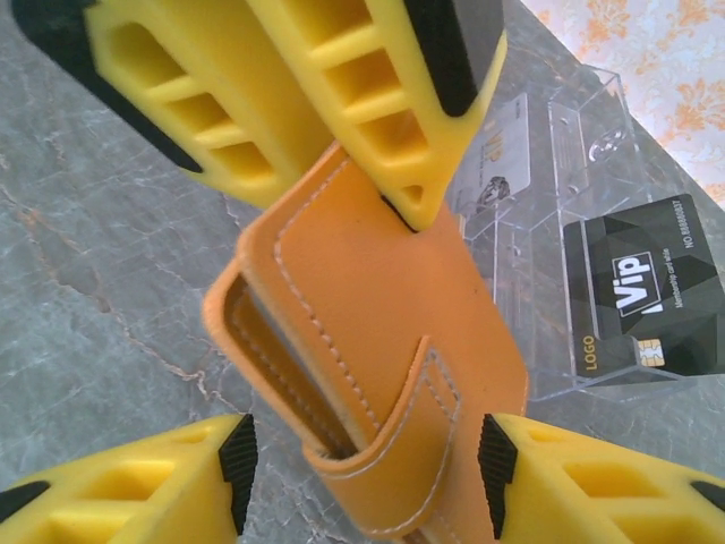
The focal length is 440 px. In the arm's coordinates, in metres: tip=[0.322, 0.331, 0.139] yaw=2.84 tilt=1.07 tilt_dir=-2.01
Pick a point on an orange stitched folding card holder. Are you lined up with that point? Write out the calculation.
Orange stitched folding card holder: pixel (374, 340)
Spot straight below the gripper: (368, 434)
Gap right in the image ≈ -0.005 m
Gap up in the image ≈ 0.010 m
Image right, in the arm's axes = (cos(yaw), sin(yaw)) = (cos(2.84), sin(2.84)) = (-0.955, 0.297)
Image up, in the arm's axes = (-sin(yaw), cos(yaw)) = (-0.297, -0.955)
Move = gap right · image right + gap up · image up = -0.005 · (-0.955, 0.297) + 0.010 · (-0.297, -0.955) = (0.002, -0.011) m
New position = tip + move = (0.322, 0.331) + (0.002, -0.011) = (0.324, 0.320) m
Distance to move = √(0.002² + (-0.011)²) = 0.011 m
Lined up (within 0.02 m)? 0.011 < 0.02, so yes
